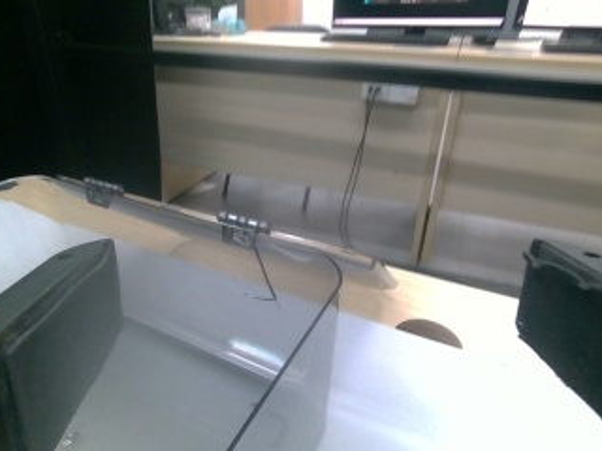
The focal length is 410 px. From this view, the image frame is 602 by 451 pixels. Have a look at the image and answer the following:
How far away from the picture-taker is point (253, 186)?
83.44 inches

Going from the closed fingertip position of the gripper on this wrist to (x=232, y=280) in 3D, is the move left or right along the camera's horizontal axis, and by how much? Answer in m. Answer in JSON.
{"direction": "left", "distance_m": 0.042}

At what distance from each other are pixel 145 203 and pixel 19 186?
0.327ft

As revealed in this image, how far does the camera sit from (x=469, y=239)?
169.6 centimetres

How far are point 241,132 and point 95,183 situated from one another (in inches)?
51.93

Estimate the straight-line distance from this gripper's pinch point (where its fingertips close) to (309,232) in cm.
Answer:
162.6

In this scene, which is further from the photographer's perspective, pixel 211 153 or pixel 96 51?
pixel 211 153

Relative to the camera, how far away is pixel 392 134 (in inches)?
52.08

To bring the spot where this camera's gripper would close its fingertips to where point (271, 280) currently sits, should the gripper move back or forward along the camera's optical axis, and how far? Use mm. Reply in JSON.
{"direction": "forward", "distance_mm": 103}

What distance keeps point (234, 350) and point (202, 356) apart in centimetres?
2.1

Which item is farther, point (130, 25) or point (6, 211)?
point (130, 25)

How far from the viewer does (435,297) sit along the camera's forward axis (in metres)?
0.352

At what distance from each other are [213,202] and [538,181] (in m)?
1.345

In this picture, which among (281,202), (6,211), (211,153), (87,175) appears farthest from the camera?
(281,202)

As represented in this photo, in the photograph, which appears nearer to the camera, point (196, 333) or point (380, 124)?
point (196, 333)

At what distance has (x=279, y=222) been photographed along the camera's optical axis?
1.814 metres

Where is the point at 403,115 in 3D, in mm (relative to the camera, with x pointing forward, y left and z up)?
(1284, -317, 342)

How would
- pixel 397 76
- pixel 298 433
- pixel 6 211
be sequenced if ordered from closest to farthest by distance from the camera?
pixel 298 433 → pixel 6 211 → pixel 397 76

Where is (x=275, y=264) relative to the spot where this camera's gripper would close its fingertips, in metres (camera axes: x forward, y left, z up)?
(0.097, 0.017, -0.013)

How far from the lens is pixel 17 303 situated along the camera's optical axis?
0.062 metres

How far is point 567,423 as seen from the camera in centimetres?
22.4

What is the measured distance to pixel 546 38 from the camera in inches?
52.60

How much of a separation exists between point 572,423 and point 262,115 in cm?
136.4

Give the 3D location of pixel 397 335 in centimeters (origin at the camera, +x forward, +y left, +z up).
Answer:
(27.9, -6.5, -7.4)

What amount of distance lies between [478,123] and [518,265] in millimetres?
617

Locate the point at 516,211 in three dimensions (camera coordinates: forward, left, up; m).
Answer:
(1.323, -0.680, 0.045)

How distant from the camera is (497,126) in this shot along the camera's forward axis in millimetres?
1227
